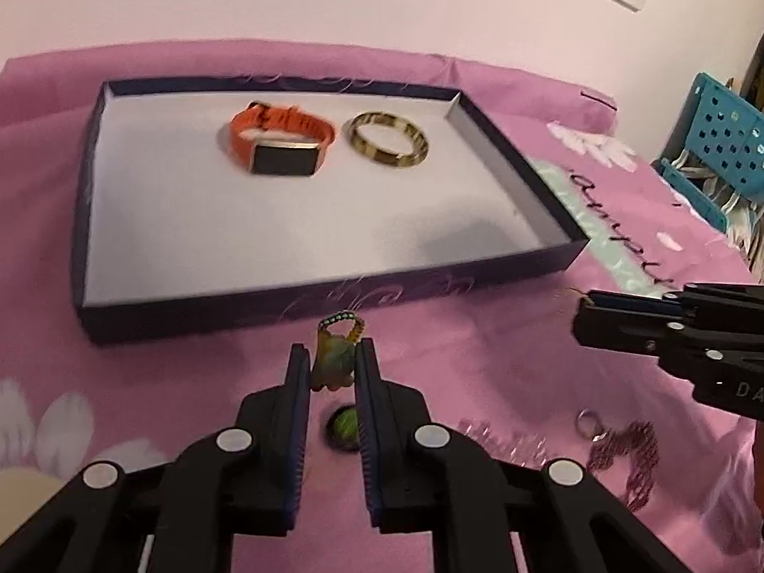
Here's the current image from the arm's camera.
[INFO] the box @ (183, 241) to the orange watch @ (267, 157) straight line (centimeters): 7.4
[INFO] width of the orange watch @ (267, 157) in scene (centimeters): 6.0
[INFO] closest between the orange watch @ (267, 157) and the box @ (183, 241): box
